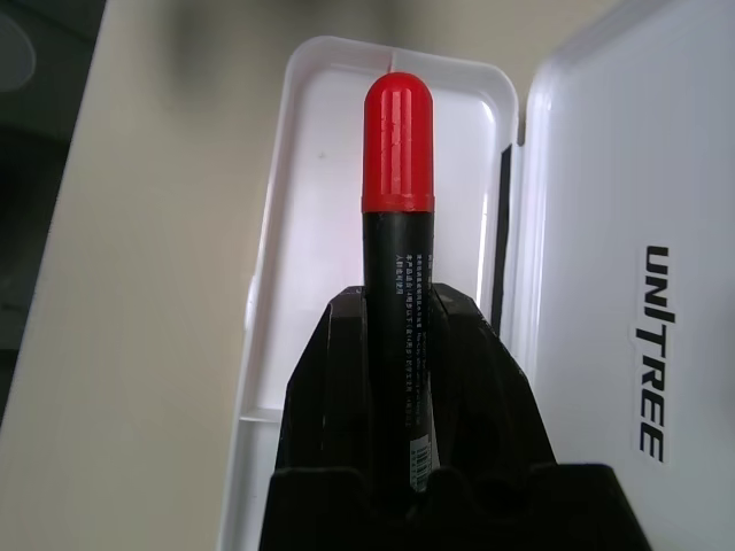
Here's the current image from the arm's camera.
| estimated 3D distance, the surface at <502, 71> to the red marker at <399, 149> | 9.7 cm. |
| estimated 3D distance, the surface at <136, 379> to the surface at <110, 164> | 7.6 cm. |
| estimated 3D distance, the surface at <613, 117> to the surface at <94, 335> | 18.1 cm. |
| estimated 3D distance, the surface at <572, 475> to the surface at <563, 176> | 11.5 cm. |
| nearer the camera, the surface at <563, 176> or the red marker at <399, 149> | The red marker at <399, 149>. |
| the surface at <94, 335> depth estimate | 15.2 cm. |
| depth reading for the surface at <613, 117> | 13.5 cm. |
